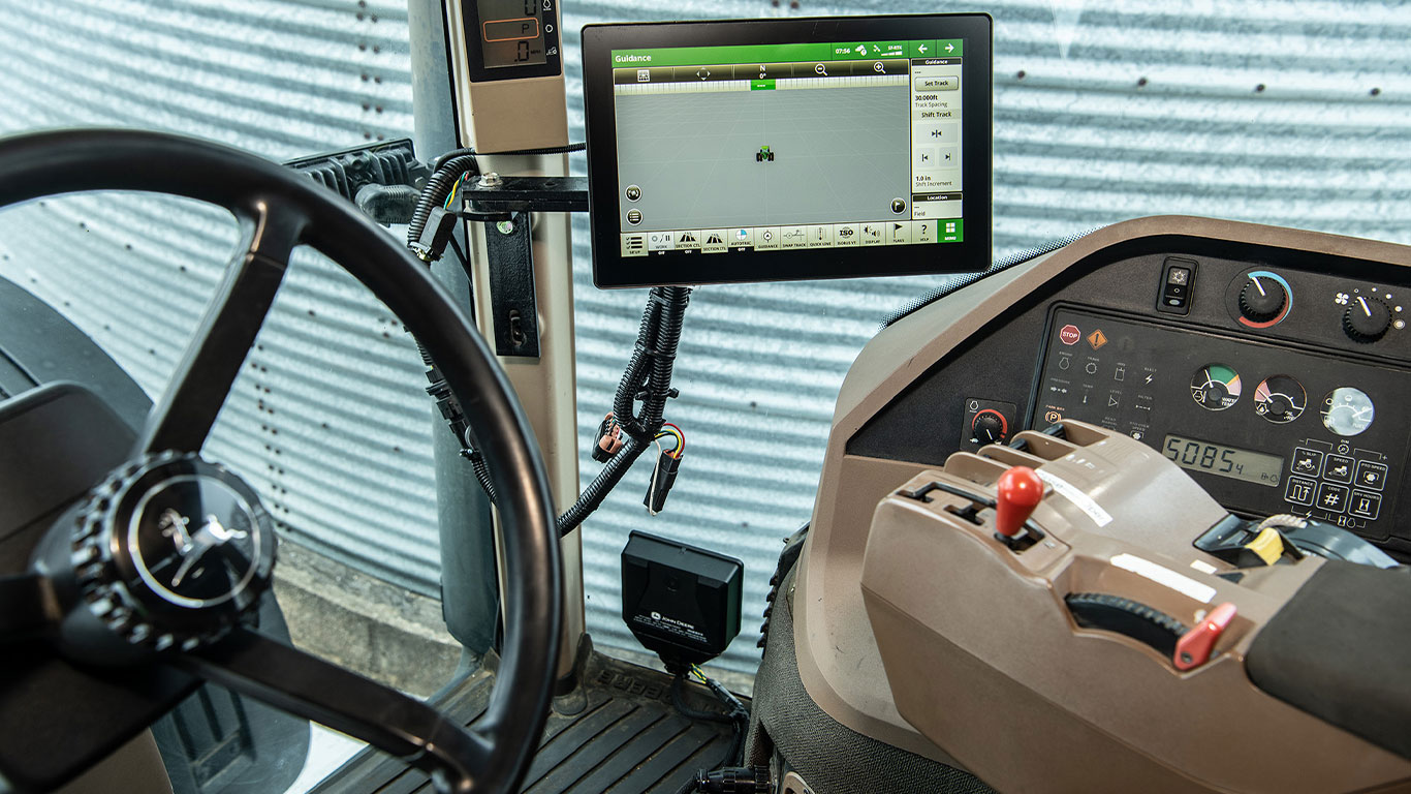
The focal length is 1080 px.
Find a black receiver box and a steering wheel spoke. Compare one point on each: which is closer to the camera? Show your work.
Black receiver box: at (681, 598), depth ≈ 113.1 cm
Steering wheel spoke: at (344, 705), depth ≈ 48.8 cm
Depths: 48.8 < 113.1
Answer: steering wheel spoke
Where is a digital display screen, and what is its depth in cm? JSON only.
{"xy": [790, 149], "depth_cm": 83.0}
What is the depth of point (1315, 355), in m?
0.77
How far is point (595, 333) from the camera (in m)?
1.13
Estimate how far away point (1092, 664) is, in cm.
55.2
